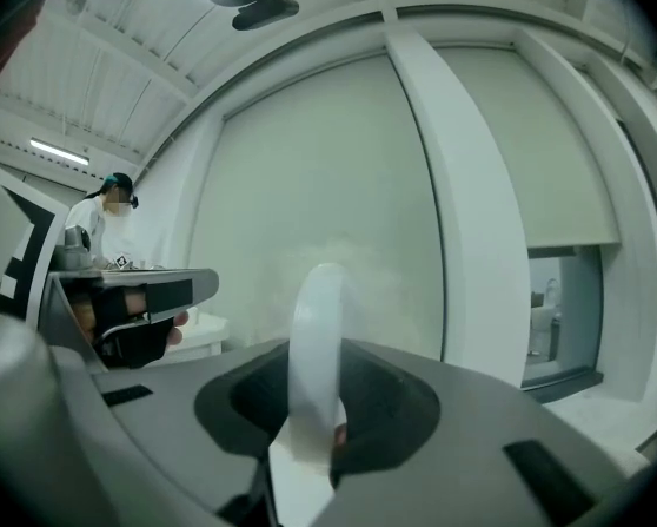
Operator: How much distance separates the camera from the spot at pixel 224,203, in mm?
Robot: around 1047 millimeters
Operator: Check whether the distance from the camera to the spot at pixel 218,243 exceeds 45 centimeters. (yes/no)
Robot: yes
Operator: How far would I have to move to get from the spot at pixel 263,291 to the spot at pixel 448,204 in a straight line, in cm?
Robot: around 84.1 centimeters
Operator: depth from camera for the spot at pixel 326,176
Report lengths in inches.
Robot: around 30.9 inches
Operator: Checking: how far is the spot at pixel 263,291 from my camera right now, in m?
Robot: around 0.824 meters
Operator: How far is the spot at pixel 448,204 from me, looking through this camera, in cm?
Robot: around 50.3 centimeters
